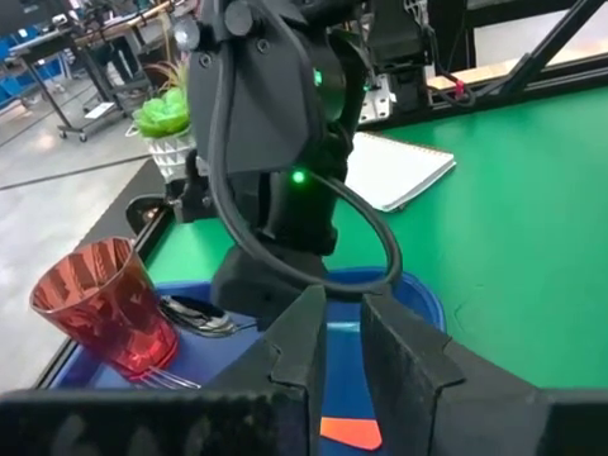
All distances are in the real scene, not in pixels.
[request] Work out how far the point at x=426, y=57 is from the point at x=248, y=57.
[reply] 50.5cm.
[request] depth from camera for the point at x=247, y=308
[reply] 20.9cm.
[request] What's the distance to the point at x=350, y=405 from the camera position?
[reply] 31.7cm.
[request] please estimate depth for the point at x=533, y=60
[reply] 67.5cm.
[request] Which is the far one, the point at x=290, y=226 or the point at x=248, y=57?
[reply] The point at x=290, y=226.
[request] What's the distance from my viewpoint to the point at x=459, y=238?
[reply] 45.7cm.
[request] In three-dimensional space, how far apart are the point at x=290, y=226 and the point at x=350, y=405?
[reply] 15.9cm.
[request] Estimate the true distance between the point at x=533, y=60 and the point at x=459, y=238.
[reply] 41.8cm.
